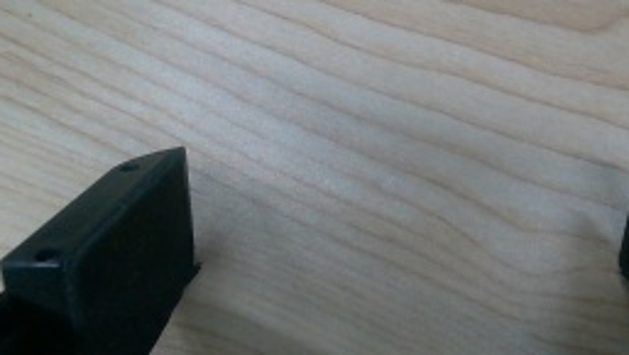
[request] The spot at (x=329, y=94) is how far from the camera?
[reply] Around 0.118 metres.
[request] From the camera's point of view, is the spot at (x=162, y=248) or the spot at (x=529, y=148) farther away?
[reply] The spot at (x=529, y=148).
[request] Find the distance between the spot at (x=517, y=280) and the camera.
[reply] Around 0.097 metres.
[request] From this vantage point, how far off is the spot at (x=591, y=285)?
[reply] Around 0.096 metres.
